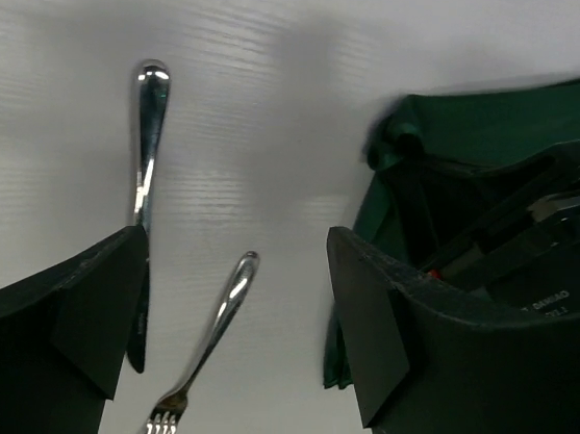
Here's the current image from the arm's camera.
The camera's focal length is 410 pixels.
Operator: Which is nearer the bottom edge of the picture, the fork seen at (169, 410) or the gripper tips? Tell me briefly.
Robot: The fork seen at (169, 410) is nearer the bottom of the picture than the gripper tips.
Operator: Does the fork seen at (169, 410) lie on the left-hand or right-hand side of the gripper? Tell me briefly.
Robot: My answer: left.
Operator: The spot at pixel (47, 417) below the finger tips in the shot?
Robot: Yes.
